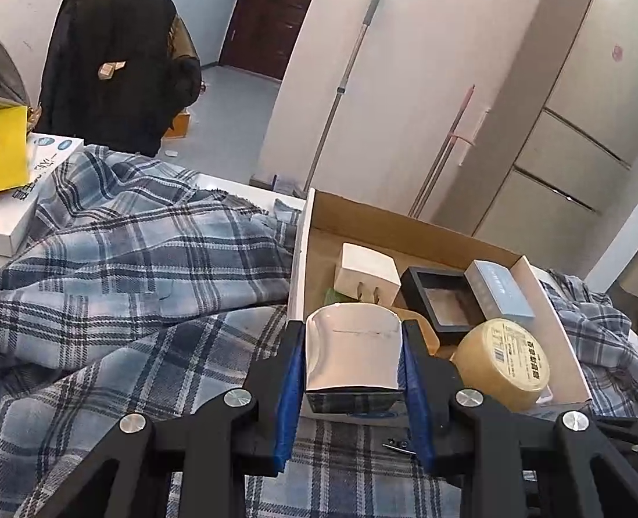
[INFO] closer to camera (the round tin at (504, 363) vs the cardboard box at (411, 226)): The round tin
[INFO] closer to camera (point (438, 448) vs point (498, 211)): Point (438, 448)
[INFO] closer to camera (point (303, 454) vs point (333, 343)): Point (333, 343)
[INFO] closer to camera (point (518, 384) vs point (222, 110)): Point (518, 384)
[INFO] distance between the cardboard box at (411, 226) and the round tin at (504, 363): 15.6 centimeters
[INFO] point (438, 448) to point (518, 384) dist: 16.4 centimeters
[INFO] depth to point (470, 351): 21.5 centimeters
